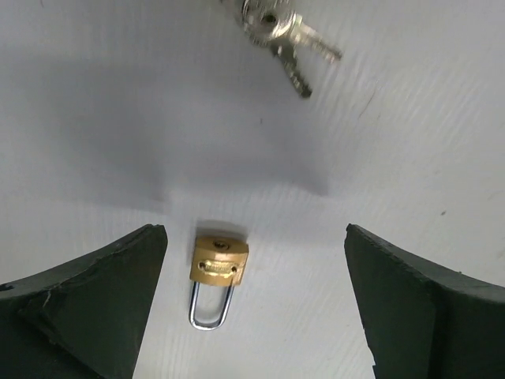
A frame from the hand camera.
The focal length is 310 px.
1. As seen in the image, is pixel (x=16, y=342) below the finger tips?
yes
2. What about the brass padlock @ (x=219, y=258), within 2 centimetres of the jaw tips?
no
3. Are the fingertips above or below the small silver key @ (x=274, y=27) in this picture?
below
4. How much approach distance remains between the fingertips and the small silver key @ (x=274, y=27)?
about 4.6 centimetres
